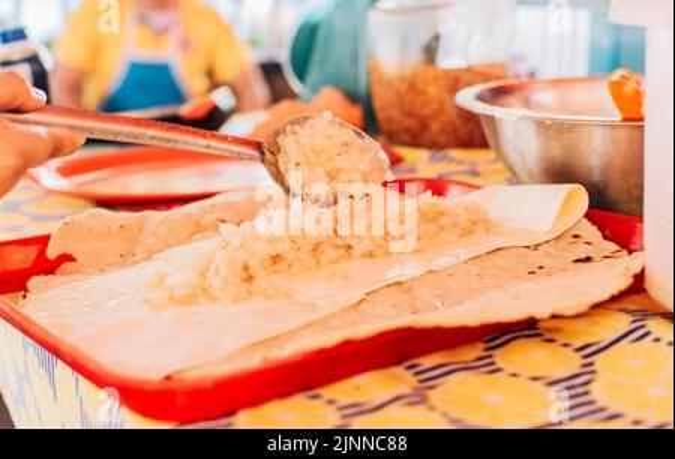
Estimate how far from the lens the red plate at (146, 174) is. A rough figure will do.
Around 127 cm.
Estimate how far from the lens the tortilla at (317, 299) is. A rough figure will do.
Around 89 cm.
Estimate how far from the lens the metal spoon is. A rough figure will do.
Around 96 cm.
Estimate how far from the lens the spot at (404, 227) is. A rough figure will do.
Around 97 cm.
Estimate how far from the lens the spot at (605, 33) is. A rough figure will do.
Around 184 cm.
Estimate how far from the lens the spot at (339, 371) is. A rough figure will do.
Around 80 cm.
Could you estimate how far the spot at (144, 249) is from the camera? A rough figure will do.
Around 103 cm.
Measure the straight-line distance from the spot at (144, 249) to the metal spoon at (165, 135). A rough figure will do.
Around 10 cm.
